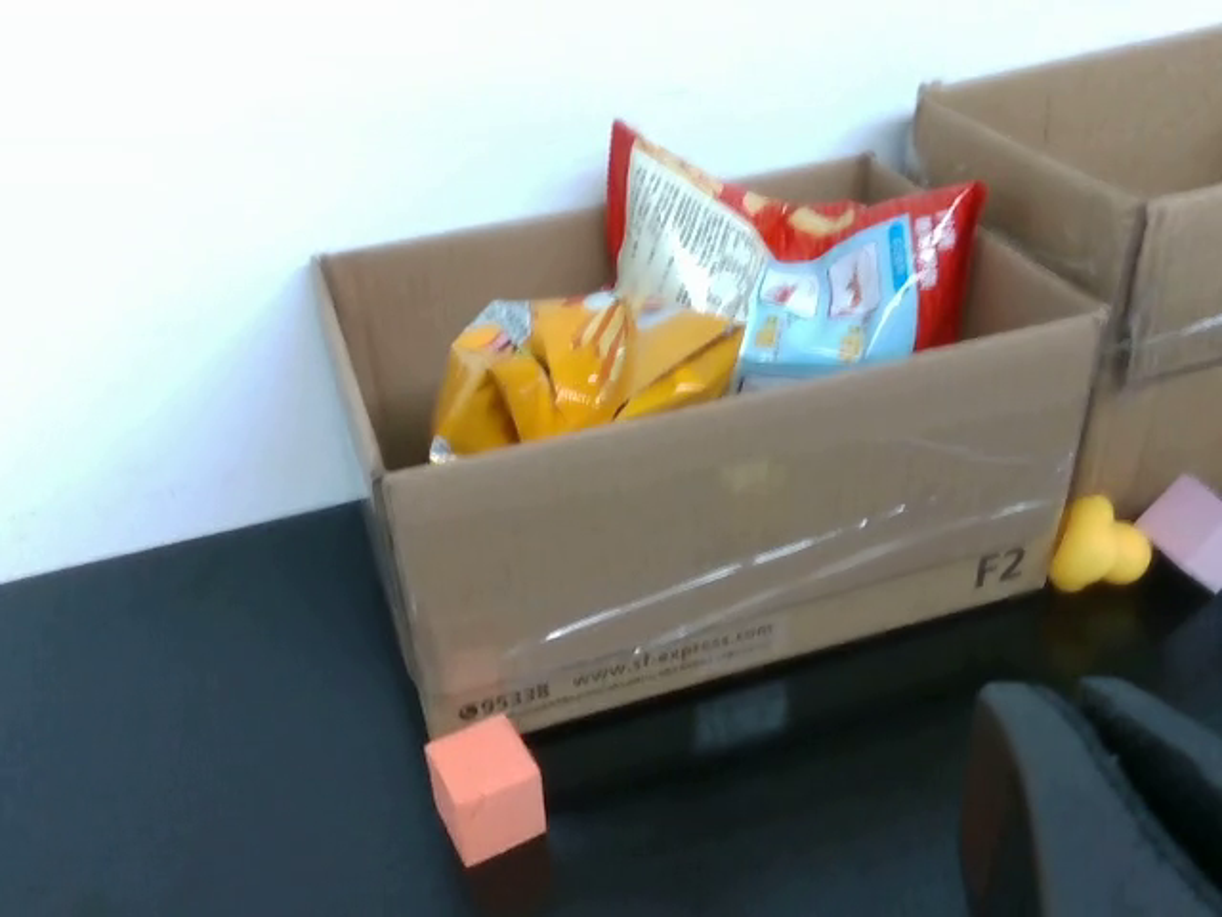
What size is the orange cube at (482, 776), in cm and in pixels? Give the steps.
True size ~ 4.9 cm
Edges: (463, 730), (511, 846)
Size in pixels = sqrt((511 - 463)**2 + (846 - 730)**2) = 126 px
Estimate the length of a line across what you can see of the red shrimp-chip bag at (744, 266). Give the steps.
True size ~ 17.7 cm
Edges: (609, 244), (961, 303)
Size in pixels = sqrt((961 - 609)**2 + (303 - 244)**2) = 357 px
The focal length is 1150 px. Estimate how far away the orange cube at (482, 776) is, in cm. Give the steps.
Depth = focal length * true size / size in pixels = 1150 * 4.9 / 126 = 44.7 cm
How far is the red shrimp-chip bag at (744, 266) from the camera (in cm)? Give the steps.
Depth = focal length * true size / size in pixels = 1150 * 17.7 / 357 = 57.0 cm
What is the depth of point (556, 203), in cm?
61.0
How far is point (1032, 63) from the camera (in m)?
0.66
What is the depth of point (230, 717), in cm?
53.7
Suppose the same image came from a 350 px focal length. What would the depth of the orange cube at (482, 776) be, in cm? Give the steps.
Depth = focal length * true size / size in pixels = 350 * 4.9 / 126 = 13.6 cm
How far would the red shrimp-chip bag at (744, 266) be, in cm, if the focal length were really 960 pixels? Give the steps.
Depth = focal length * true size / size in pixels = 960 * 17.7 / 357 = 47.6 cm
